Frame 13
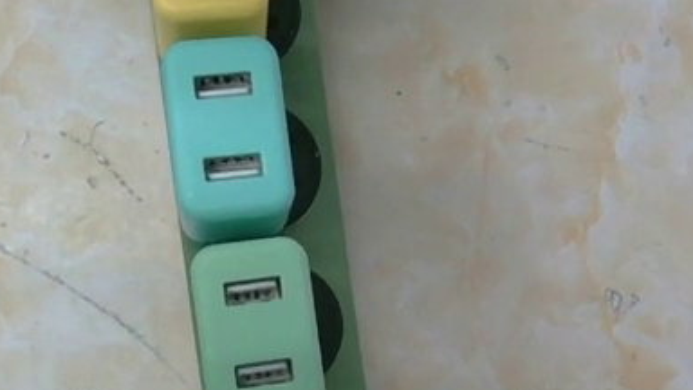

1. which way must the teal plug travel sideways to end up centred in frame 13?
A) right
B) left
A) right
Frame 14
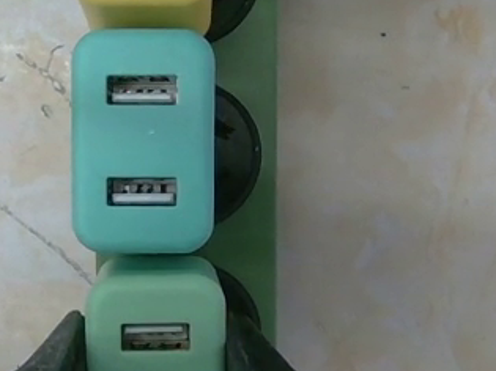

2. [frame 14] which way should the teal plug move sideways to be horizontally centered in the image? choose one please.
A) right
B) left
A) right
